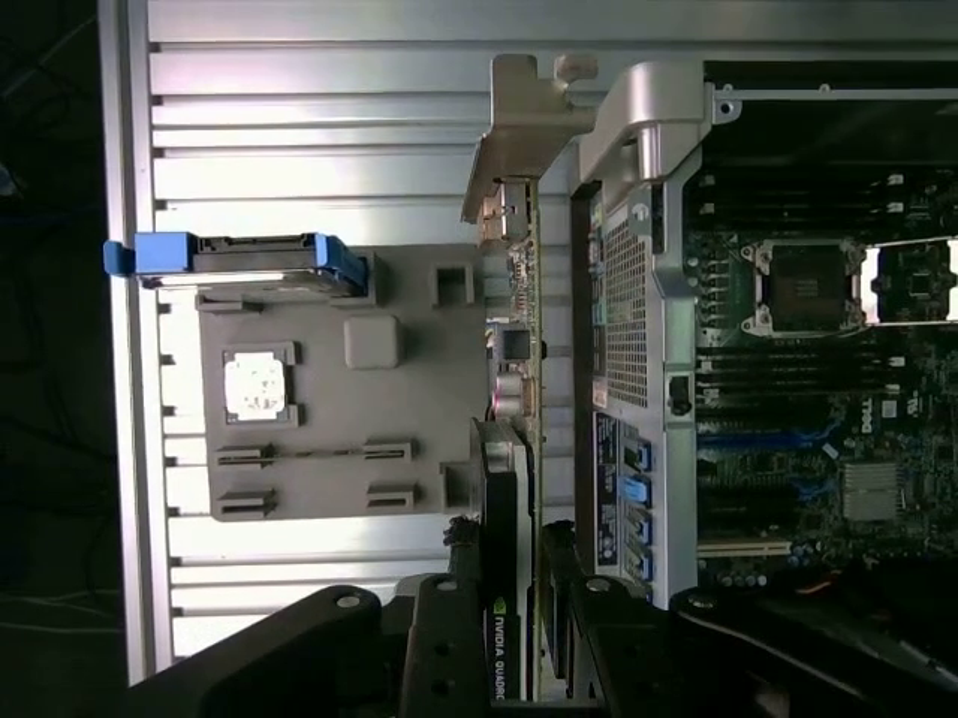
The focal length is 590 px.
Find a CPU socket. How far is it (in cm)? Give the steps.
Location: (806, 277)
Opposite edges: (755, 288), (859, 288)
Span in pixels = 859 - 755 = 104 px
Real span ≈ 8.2 cm
Depth = focal length * real span / span in pixels = 590 * 8.2 / 104 = 46.5 cm
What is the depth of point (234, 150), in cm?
45.5
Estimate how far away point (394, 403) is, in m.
0.462
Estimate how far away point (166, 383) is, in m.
0.460
